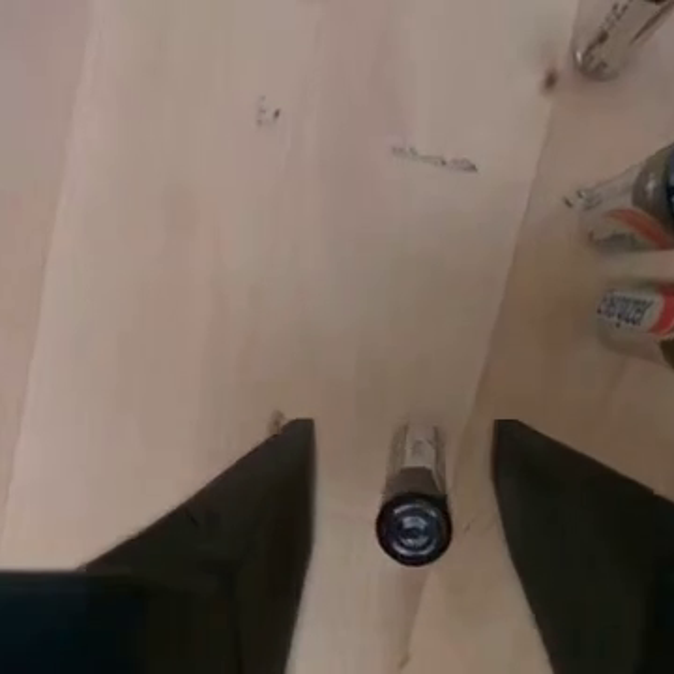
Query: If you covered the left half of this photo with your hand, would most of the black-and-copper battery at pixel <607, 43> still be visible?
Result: yes
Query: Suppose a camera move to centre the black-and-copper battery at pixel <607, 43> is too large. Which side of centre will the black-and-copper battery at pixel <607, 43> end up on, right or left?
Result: left
